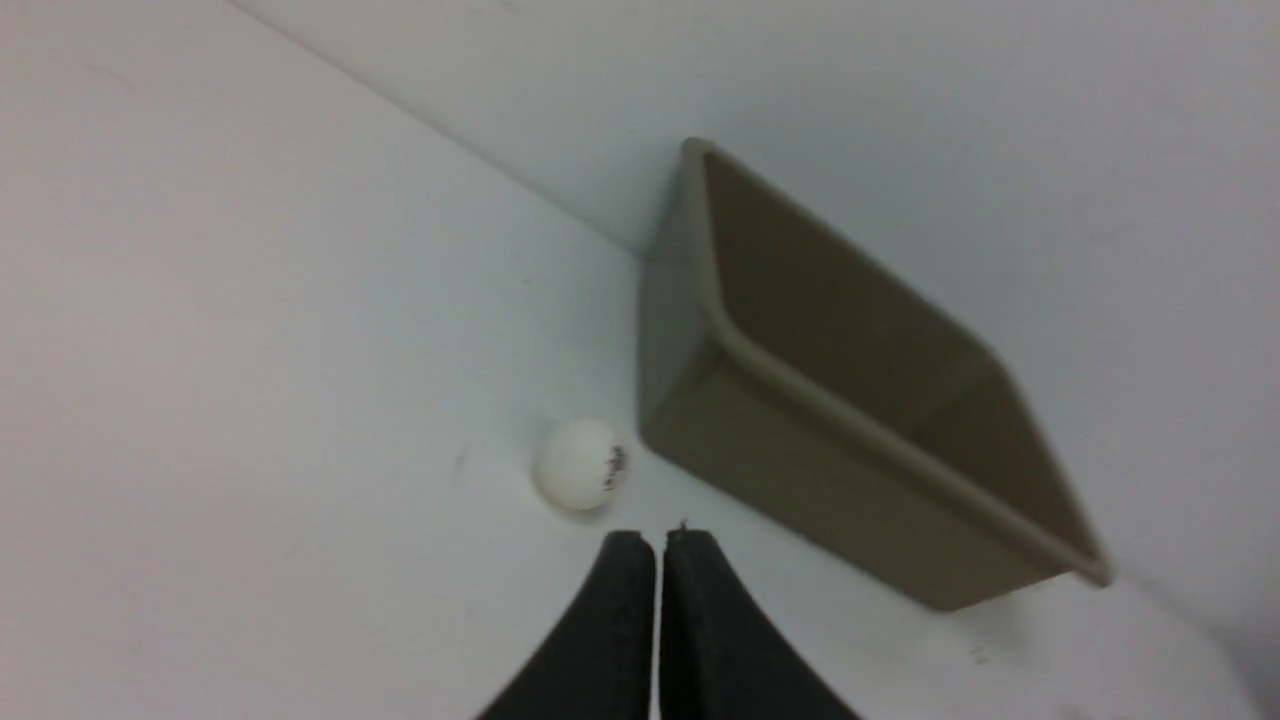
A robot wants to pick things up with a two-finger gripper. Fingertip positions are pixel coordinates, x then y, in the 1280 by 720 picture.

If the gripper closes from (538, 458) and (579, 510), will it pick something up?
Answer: No

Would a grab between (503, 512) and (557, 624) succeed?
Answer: No

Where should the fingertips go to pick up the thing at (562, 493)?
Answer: [[515, 432], [612, 530]]

